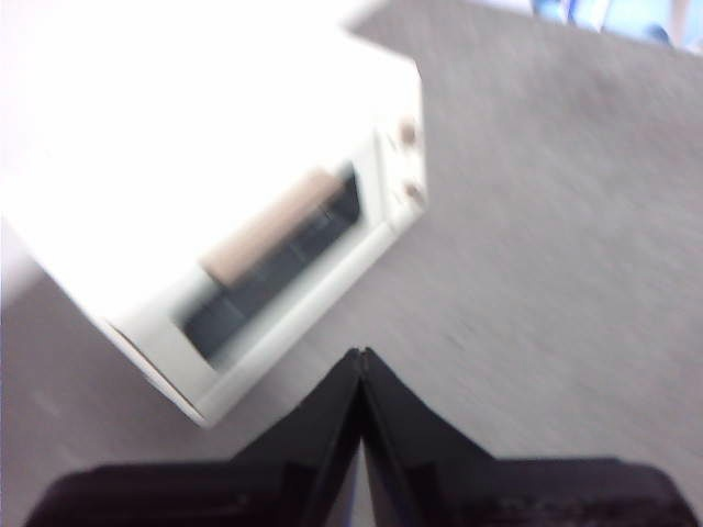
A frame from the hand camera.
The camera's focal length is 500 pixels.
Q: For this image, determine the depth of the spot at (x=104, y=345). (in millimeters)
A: 570mm
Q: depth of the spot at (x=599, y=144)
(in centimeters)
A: 67.7cm
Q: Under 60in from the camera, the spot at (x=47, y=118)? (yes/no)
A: Yes
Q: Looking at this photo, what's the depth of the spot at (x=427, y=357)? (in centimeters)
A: 51.5cm
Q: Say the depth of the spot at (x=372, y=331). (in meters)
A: 0.542m
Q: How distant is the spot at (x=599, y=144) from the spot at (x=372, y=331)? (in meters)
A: 0.411m
